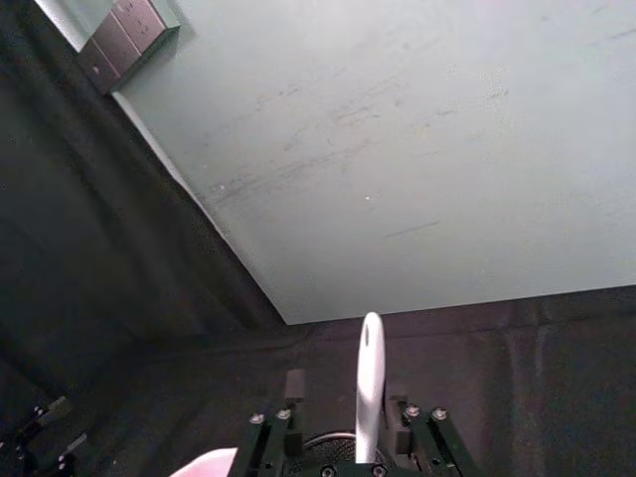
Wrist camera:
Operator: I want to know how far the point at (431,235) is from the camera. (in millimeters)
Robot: 753 mm
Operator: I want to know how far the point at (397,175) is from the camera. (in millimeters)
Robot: 710 mm
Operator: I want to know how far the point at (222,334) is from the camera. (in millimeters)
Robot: 676 mm
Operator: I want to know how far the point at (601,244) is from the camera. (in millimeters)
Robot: 635 mm
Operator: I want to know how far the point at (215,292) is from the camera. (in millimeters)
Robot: 1008 mm
